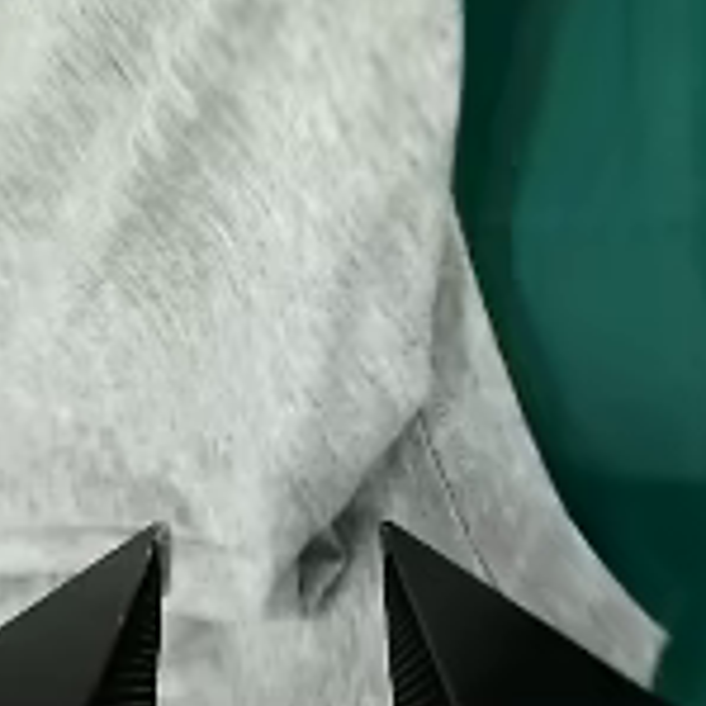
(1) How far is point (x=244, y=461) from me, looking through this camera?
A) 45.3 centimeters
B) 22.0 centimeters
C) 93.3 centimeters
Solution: B
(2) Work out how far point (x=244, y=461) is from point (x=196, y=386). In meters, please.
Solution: 0.019 meters
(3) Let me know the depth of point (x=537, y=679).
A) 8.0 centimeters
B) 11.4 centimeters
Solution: B
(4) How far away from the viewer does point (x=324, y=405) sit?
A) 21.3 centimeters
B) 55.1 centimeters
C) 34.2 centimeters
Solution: A
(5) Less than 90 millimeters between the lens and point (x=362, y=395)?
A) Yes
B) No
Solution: B
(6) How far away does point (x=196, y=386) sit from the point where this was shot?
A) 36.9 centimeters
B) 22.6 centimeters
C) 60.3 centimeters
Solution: B
